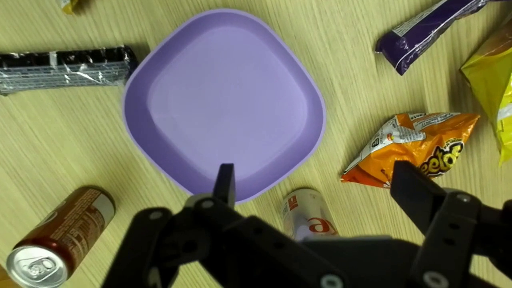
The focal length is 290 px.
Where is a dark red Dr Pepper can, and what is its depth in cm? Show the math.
Pixel: (68, 231)
Endpoints: (44, 219), (82, 260)
Size in pixels = sqrt((82 - 44)**2 + (260 - 219)**2) = 56 px
Physical size ~ 5.5 cm
Distance from the camera = focal length * physical size / size in pixels = 290 * 5.5 / 56 = 28.5 cm
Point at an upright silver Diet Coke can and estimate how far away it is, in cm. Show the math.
Pixel: (306, 212)
Endpoints: (281, 216), (329, 211)
Size in pixels = sqrt((329 - 281)**2 + (216 - 211)**2) = 48 px
Physical size ~ 5.4 cm
Distance from the camera = focal length * physical size / size in pixels = 290 * 5.4 / 48 = 32.6 cm
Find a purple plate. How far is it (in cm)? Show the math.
Pixel: (228, 103)
Endpoints: (163, 40), (283, 178)
Size in pixels = sqrt((283 - 163)**2 + (178 - 40)**2) = 183 px
Physical size ~ 18.4 cm
Distance from the camera = focal length * physical size / size in pixels = 290 * 18.4 / 183 = 29.2 cm
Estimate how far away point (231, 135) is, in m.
0.33
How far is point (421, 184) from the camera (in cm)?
13.1
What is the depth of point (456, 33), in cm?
29.8
